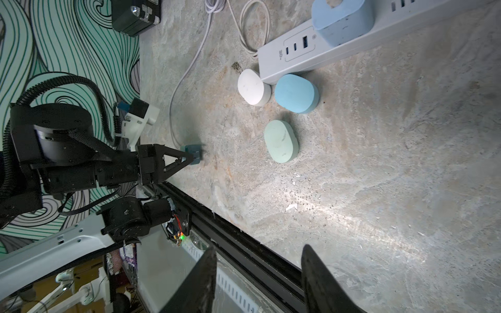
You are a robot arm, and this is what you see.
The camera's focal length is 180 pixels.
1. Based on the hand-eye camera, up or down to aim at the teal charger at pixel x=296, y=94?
up
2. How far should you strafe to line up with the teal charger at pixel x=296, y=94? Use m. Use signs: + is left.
-0.051
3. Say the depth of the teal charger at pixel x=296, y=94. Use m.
0.224
